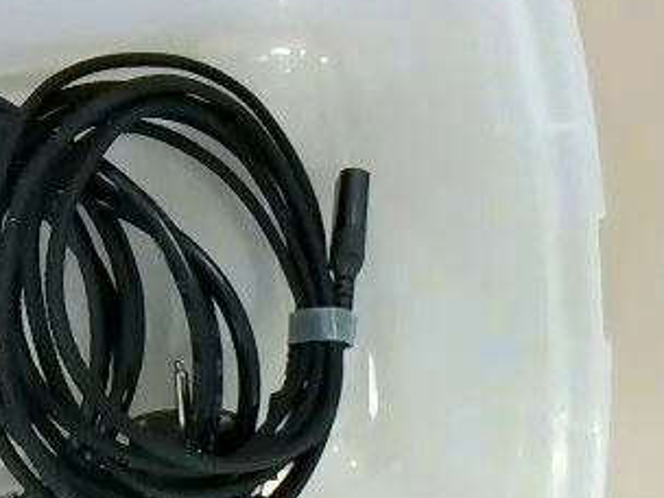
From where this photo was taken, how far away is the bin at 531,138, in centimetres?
20.4 cm
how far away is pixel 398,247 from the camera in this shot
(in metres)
0.264 m
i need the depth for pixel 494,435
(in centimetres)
23.7 cm
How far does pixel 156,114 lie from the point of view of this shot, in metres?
0.222 m
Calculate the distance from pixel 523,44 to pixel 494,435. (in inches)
4.6 in
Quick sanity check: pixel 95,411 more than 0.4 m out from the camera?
no
